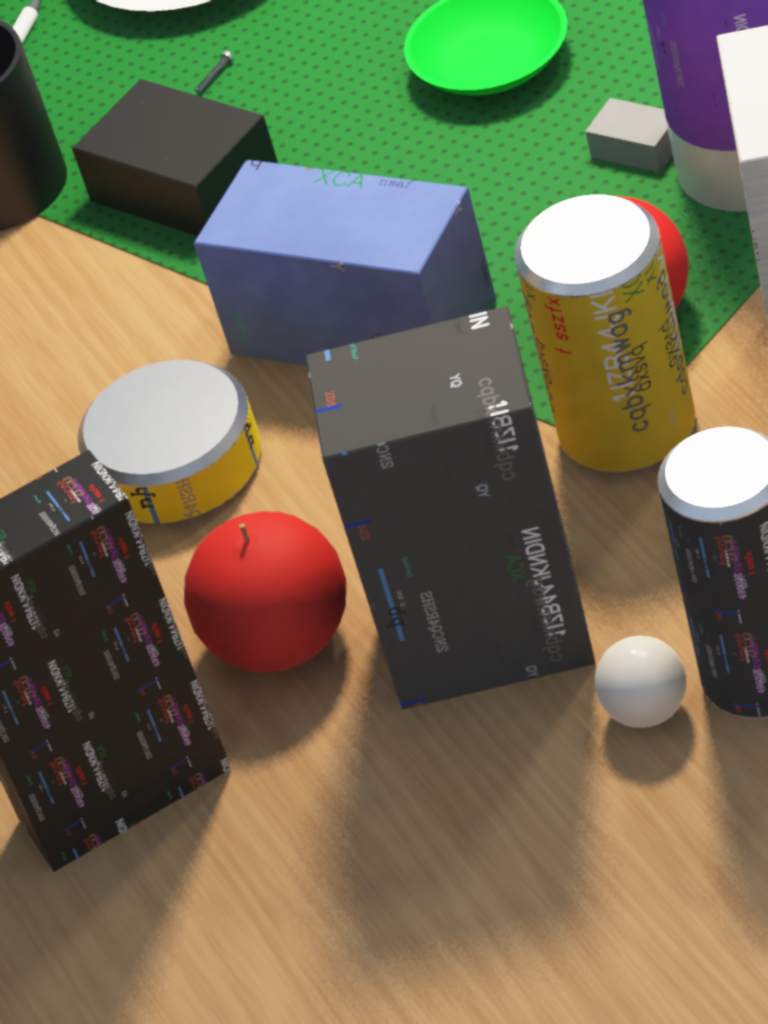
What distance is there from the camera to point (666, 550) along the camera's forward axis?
152.9 centimetres

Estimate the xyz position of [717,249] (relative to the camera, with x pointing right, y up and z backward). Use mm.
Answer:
(166, 130, -1660)

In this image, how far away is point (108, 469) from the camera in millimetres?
1594

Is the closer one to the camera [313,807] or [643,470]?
[313,807]

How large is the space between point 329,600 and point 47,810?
158mm

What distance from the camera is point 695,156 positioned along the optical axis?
5.453 feet

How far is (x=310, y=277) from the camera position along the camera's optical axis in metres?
1.612

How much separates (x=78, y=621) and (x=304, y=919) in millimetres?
162

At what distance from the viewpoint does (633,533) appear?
1.541 metres

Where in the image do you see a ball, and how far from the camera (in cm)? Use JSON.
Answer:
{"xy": [640, 681], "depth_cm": 143.2}

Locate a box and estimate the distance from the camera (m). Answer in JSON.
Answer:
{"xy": [450, 507], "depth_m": 1.410}

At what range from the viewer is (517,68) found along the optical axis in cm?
178.5

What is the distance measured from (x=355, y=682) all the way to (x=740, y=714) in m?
0.181

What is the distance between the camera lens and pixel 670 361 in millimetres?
1531

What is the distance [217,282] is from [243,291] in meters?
0.014

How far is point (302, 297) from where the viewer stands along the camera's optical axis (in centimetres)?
162.5

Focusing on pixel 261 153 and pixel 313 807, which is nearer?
pixel 313 807

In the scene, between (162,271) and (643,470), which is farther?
(162,271)

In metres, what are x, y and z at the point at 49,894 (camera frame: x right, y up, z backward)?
(-0.147, -0.168, -1.466)
